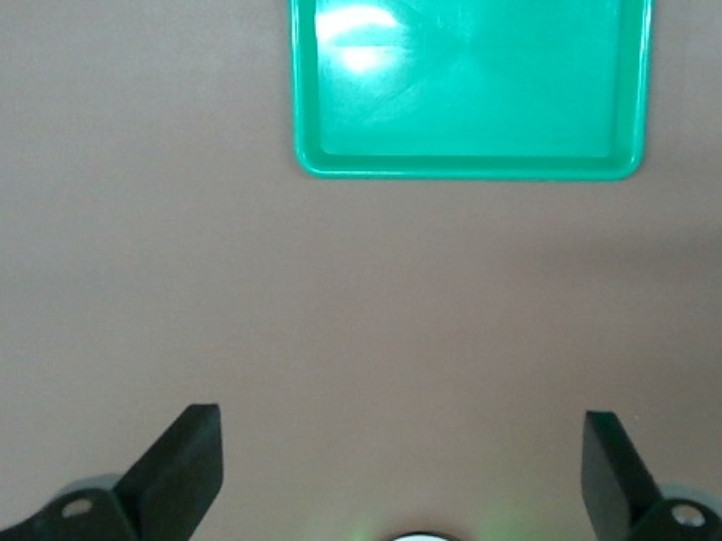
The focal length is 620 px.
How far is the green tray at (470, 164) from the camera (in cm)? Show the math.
Actual size ≈ 34.0 cm
Edge pixels: (289, 41), (651, 41)
Size in the image = 651 - 289 = 362 px
Distance from the camera = focal length · actual size / size in the image = 620 · 34.0 / 362 = 58.2 cm
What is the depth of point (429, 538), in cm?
71.4
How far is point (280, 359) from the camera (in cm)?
67.7
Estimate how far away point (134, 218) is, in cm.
64.8
